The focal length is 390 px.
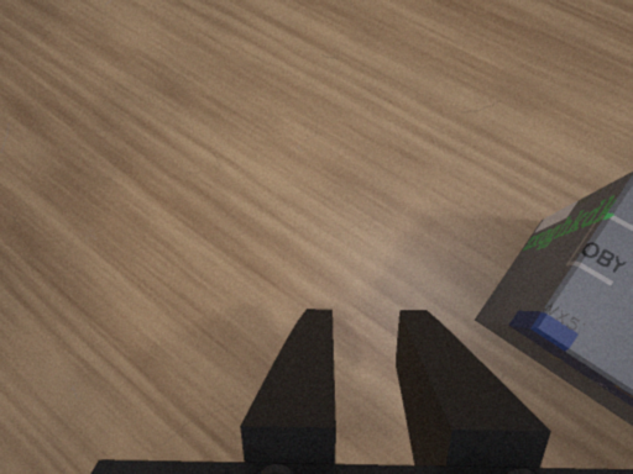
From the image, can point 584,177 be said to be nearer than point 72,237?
Yes

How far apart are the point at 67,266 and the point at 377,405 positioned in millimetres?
128

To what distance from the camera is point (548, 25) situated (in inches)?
5.43

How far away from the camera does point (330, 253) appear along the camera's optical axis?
0.448ft

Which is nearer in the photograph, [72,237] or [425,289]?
[425,289]

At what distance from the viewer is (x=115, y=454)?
0.448ft

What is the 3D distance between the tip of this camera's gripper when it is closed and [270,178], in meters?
0.071

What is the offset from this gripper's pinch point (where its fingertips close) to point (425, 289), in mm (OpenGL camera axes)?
(24, 9, -26)

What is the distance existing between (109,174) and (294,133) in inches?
3.05

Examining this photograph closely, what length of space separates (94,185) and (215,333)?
8.0 centimetres

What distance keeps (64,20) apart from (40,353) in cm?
14.5

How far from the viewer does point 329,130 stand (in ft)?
0.475

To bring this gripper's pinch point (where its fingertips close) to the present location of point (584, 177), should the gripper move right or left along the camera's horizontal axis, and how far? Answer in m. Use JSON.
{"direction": "right", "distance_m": 0.075}

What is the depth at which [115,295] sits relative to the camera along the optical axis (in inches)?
5.80

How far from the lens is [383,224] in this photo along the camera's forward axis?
0.444 feet

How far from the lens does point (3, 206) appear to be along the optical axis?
0.534ft

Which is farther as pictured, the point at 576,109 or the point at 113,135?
the point at 113,135

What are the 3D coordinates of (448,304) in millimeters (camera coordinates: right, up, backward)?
(43, -22, -127)

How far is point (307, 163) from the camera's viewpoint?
0.472 ft

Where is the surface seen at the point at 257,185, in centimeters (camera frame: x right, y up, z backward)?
(-2.2, 1.9, -14.6)

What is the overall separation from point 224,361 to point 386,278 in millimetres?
63

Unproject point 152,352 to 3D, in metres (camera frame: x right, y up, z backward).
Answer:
(-0.059, -0.042, -0.141)

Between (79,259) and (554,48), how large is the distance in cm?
19.2

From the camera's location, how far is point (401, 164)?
0.453 ft
